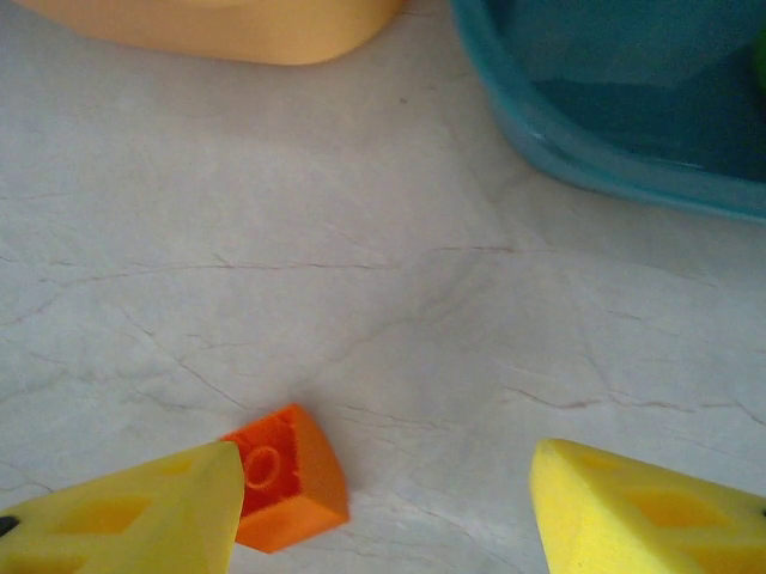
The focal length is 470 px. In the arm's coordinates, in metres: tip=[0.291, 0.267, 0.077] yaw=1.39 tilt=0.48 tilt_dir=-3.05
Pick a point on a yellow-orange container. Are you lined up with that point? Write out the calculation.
Yellow-orange container: pixel (254, 30)
Spot straight below the gripper: (411, 394)
Offset right in the picture ≈ -0.035 m
Offset up in the picture ≈ 0.101 m
Picture right, in the arm's axes = (cos(yaw), sin(yaw)) = (cos(1.39), sin(1.39)) = (0.180, 0.984)
Picture up, in the arm's axes = (-sin(yaw), cos(yaw)) = (-0.984, 0.180)
Move = offset right × picture right + offset up × picture up = -0.035 × (0.180, 0.984) + 0.101 × (-0.984, 0.180) = (-0.106, -0.016) m
Target = tip + move = (0.291, 0.267) + (-0.106, -0.016) = (0.185, 0.251) m
Distance to move = √((-0.106)² + (-0.016)²) = 0.107 m
Lined up (within 0.02 m)? 0.107 ≥ 0.02, so no
